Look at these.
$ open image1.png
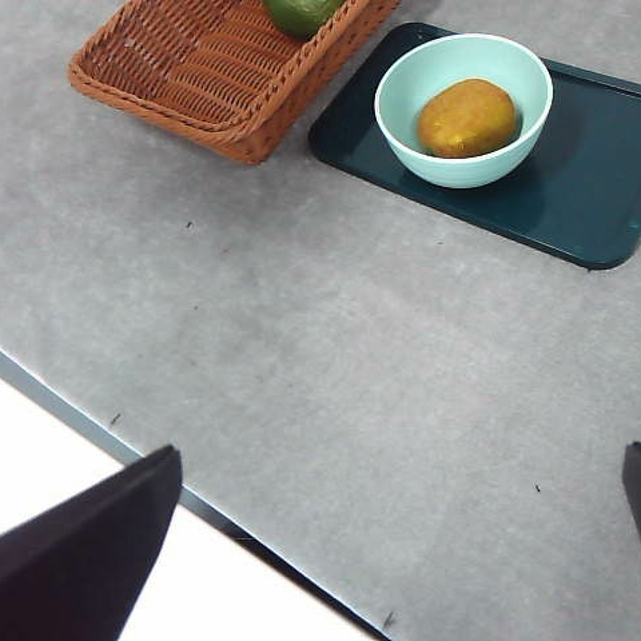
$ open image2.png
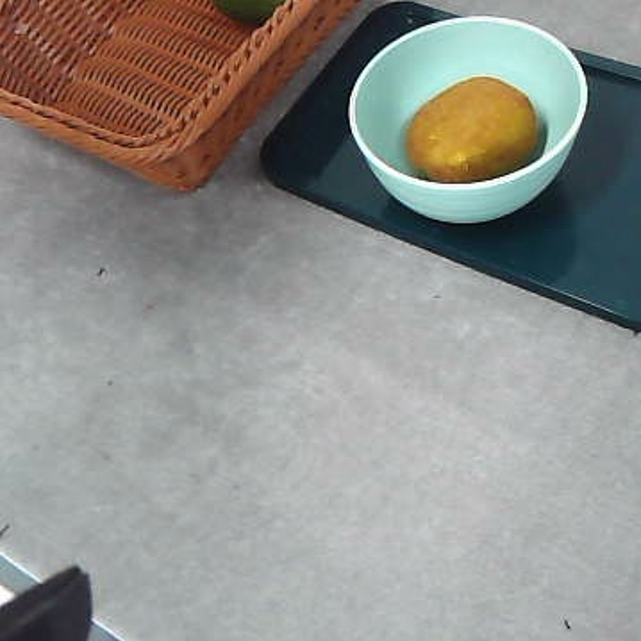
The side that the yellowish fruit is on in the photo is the right.
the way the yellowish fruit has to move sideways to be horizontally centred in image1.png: left.
